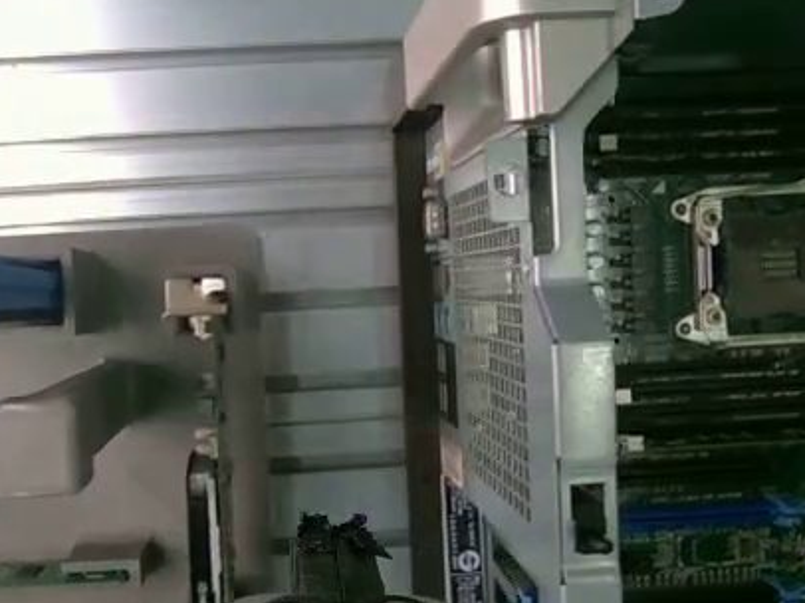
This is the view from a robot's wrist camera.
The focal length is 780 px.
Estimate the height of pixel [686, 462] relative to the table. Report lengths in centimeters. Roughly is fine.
Approximately 2 centimetres.
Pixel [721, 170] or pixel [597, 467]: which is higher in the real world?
Pixel [597, 467].
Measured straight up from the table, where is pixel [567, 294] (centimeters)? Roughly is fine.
Approximately 16 centimetres.
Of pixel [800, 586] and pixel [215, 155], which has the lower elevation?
Pixel [215, 155].
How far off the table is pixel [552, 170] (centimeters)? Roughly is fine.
Approximately 15 centimetres.
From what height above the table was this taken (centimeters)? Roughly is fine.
Approximately 38 centimetres.
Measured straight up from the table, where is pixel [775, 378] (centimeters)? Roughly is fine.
Approximately 2 centimetres.
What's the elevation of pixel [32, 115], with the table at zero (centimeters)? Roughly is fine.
Approximately 0 centimetres.
